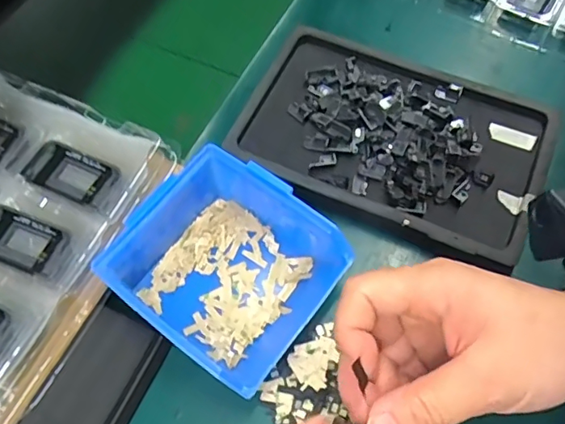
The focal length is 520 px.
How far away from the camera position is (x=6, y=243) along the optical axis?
368 mm

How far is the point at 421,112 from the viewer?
435 mm

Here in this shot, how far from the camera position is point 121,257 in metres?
0.352

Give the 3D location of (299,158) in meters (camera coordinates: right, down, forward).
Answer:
(0.014, -0.045, 0.433)

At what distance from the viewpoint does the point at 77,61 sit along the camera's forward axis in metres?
0.842

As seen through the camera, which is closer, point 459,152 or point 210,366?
point 210,366

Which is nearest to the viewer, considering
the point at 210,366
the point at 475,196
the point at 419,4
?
the point at 210,366

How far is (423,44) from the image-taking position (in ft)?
1.658

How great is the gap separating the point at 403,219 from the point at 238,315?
14.4 cm

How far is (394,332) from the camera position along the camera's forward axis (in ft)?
0.773

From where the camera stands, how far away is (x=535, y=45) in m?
0.494

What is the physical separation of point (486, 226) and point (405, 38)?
0.708ft

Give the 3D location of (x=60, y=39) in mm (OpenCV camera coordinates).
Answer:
(-343, -267, 811)

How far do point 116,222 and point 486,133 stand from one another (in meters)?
0.308

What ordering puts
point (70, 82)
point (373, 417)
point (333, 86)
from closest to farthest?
point (373, 417)
point (333, 86)
point (70, 82)

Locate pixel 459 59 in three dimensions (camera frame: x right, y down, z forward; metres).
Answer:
(0.169, -0.146, 0.490)

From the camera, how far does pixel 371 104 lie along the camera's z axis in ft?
1.416

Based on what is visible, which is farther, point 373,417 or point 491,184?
point 491,184

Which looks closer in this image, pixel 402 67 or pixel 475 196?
pixel 475 196

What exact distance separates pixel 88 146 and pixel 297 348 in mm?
215

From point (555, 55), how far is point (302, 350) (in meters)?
0.366

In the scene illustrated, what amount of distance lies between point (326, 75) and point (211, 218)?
16.3 centimetres

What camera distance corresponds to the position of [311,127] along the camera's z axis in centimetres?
43.9
